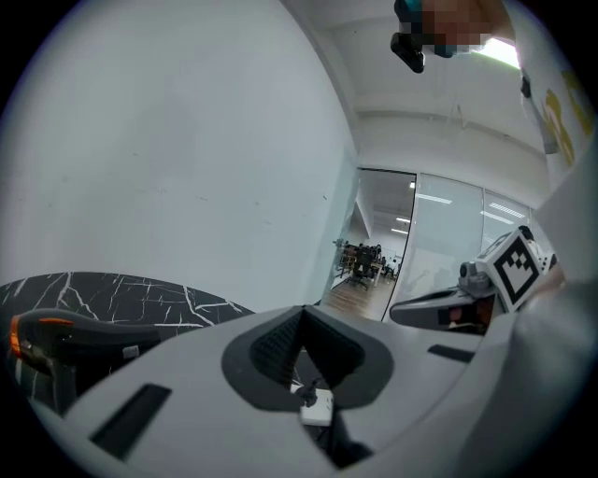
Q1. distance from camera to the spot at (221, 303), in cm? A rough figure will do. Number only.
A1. 36

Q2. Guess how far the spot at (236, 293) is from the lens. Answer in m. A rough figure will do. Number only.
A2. 0.69

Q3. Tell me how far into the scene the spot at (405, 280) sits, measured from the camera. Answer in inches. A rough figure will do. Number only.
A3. 64

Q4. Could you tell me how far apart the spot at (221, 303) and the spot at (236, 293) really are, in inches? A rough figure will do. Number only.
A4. 14

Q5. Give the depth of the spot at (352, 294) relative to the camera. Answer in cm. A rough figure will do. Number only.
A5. 281

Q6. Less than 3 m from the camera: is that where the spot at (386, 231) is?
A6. no

